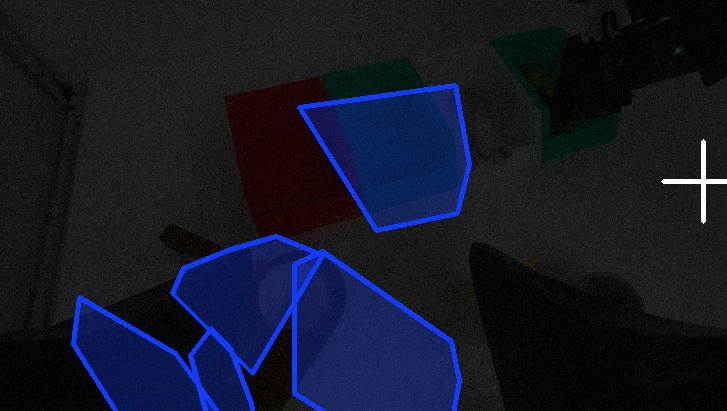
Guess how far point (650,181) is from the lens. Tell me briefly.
50.0 centimeters from the camera.

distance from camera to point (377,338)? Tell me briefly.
Depth: 39.1 centimeters.

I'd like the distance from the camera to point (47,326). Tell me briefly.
I'd say 41.0 centimeters.

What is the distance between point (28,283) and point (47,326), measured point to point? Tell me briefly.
About 7.4 centimeters, straight-line.

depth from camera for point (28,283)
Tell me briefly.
That's 44.3 centimeters.

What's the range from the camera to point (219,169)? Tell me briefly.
Its depth is about 48.5 centimeters.

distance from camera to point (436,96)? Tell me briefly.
About 45.7 centimeters from the camera.

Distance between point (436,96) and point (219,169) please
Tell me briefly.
Just about 29.7 centimeters.

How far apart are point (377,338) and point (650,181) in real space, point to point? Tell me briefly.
Just about 43.0 centimeters.

